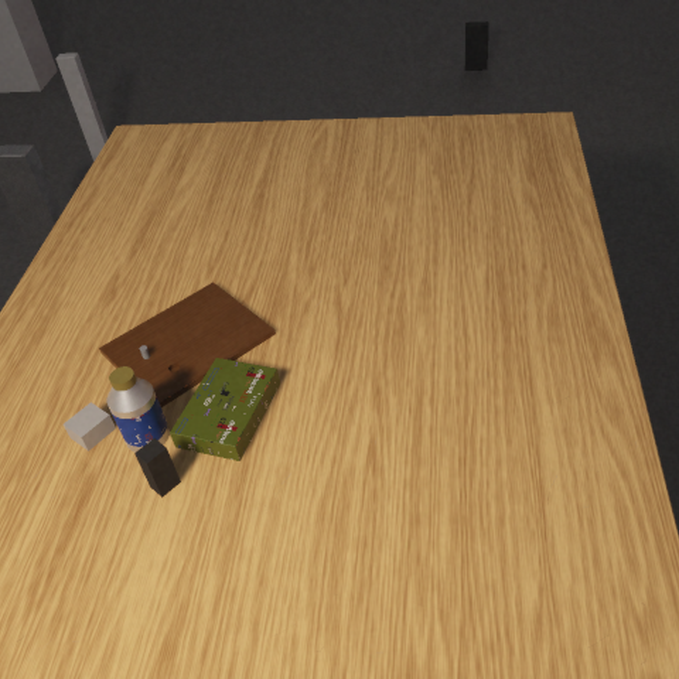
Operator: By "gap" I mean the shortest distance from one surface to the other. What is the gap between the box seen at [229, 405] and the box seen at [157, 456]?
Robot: 3.8 centimeters
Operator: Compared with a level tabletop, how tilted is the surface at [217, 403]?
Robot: 0 deg
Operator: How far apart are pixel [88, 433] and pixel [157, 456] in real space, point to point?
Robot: 14.8 centimeters
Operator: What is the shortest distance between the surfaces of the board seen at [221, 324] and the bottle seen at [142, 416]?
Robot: 1.7 centimeters
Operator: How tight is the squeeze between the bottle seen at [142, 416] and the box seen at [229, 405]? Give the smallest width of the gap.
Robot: 1.7 centimeters
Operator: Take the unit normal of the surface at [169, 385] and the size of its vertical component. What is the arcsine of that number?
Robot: 89 deg
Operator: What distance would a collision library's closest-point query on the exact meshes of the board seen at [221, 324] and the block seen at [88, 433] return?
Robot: 5.8 centimeters
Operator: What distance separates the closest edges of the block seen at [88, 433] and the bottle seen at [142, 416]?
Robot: 2.1 centimeters
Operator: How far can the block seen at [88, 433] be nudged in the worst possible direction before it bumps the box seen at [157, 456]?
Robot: 11.5 centimeters
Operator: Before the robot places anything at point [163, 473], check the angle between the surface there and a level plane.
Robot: 90 deg
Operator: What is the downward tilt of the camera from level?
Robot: 44 deg
